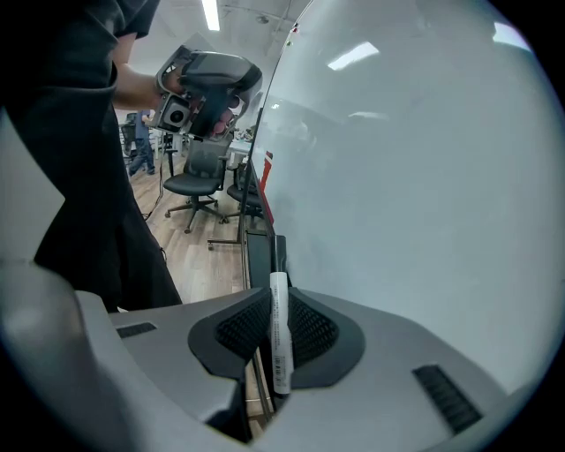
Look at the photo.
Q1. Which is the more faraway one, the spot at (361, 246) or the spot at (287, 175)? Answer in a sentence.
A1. It would be the spot at (287, 175).

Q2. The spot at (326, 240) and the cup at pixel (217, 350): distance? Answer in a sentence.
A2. I'd need a view that shows the cup, and this one doesn't.

